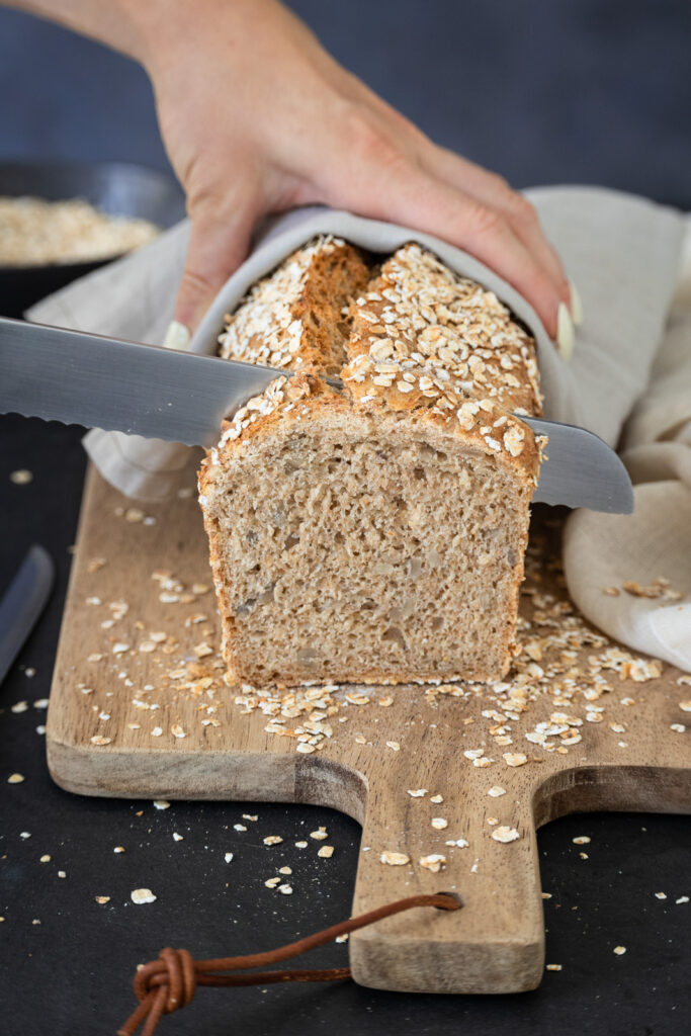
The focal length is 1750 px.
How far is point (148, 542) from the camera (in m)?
0.688
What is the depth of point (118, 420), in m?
0.582
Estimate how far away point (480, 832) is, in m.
0.534
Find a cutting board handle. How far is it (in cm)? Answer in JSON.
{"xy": [466, 875], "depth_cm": 51.8}
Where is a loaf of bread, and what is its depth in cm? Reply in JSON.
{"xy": [374, 473], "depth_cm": 56.7}
